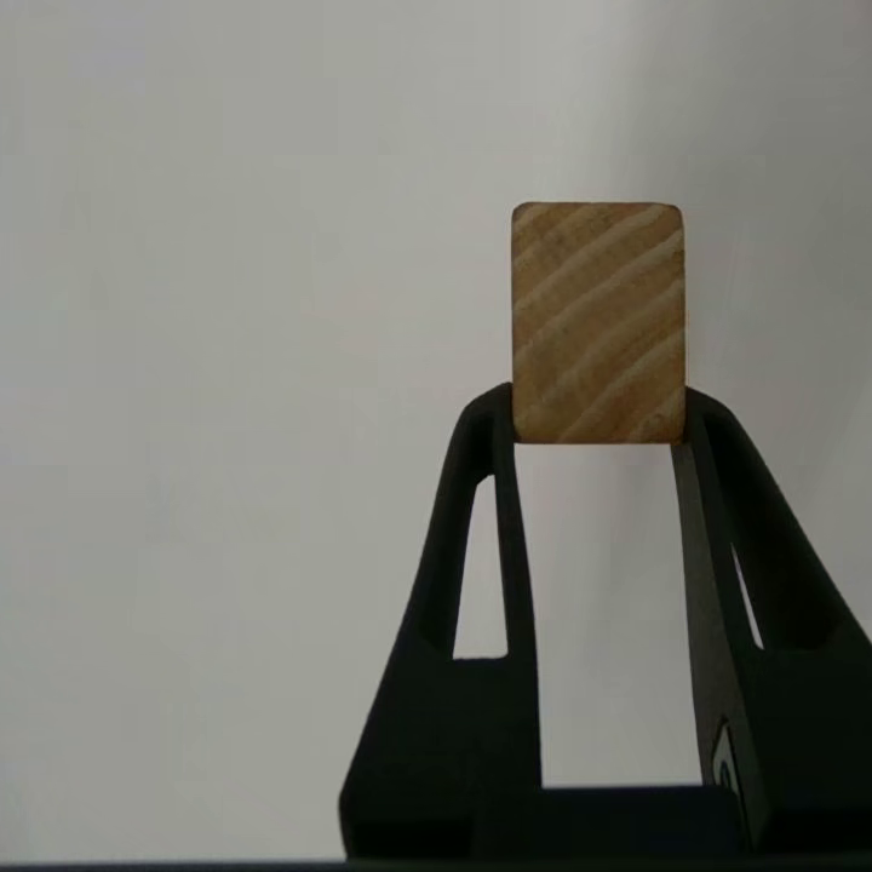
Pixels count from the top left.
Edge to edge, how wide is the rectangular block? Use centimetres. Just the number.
2.4
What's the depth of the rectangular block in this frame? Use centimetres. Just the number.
10.7
